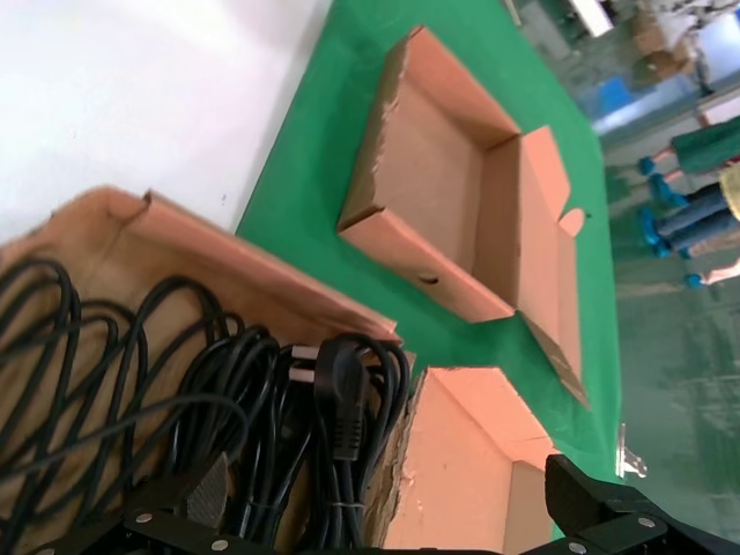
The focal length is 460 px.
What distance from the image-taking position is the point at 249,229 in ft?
1.039

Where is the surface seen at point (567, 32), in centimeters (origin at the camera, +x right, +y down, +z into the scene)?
(174.3, -221.0, 401.1)

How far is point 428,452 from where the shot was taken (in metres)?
0.327

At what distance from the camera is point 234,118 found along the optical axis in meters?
0.344

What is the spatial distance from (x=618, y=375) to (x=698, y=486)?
275.5cm

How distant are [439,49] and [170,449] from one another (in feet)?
1.434

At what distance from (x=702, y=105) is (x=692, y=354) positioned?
315.1cm

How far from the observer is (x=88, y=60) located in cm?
28.4

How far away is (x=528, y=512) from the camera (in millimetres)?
407

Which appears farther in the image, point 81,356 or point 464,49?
point 464,49

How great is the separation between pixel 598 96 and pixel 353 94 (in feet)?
14.132

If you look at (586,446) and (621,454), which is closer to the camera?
(586,446)

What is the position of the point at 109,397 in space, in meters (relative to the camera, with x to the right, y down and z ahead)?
(-0.135, 0.060, 0.231)

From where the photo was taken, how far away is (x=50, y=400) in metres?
0.212

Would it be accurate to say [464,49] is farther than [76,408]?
Yes

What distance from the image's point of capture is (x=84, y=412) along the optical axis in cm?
21.9

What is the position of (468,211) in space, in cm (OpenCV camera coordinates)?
(10.7, -7.6, 50.4)

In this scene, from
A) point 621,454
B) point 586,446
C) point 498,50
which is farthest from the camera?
point 498,50

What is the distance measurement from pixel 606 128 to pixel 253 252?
4.295m

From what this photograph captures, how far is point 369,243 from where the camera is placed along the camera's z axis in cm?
36.5

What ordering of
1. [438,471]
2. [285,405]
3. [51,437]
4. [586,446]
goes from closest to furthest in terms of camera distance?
[51,437], [285,405], [438,471], [586,446]

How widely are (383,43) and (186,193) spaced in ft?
0.994

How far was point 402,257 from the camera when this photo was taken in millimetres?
371
